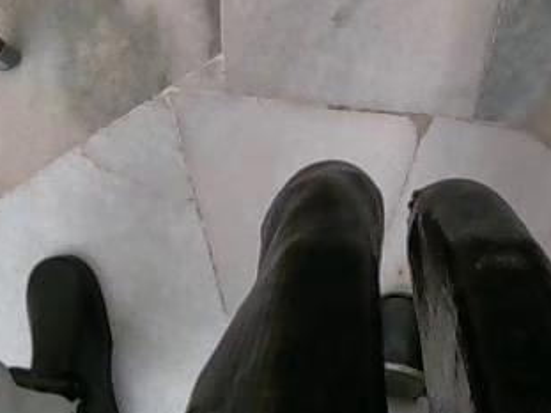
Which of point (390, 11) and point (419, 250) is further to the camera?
point (390, 11)

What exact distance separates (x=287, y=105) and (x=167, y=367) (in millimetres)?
263

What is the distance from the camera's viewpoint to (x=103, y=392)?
665 mm

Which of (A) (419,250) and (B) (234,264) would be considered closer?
(A) (419,250)

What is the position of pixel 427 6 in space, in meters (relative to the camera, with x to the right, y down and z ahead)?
(0.140, -0.184, 0.637)

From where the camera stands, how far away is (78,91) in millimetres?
697

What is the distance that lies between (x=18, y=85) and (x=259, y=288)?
0.691 meters

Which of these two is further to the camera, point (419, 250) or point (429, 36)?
point (429, 36)

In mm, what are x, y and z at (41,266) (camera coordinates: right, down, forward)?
(-213, 54, 687)

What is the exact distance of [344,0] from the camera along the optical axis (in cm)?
65.2

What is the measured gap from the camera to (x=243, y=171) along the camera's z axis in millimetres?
665

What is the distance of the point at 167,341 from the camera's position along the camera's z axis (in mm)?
676

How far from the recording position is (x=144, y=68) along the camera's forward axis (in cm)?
68.5

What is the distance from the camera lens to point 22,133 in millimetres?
707

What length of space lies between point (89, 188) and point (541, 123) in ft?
1.382

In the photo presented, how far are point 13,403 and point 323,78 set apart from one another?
1.184 ft

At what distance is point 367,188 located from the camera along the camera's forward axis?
0.094 meters

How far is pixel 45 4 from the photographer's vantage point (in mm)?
705

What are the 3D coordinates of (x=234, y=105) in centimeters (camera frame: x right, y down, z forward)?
(-3.7, -9.4, 66.8)

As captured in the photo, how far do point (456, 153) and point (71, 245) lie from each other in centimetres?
36.7

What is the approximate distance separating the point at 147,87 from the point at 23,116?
124mm
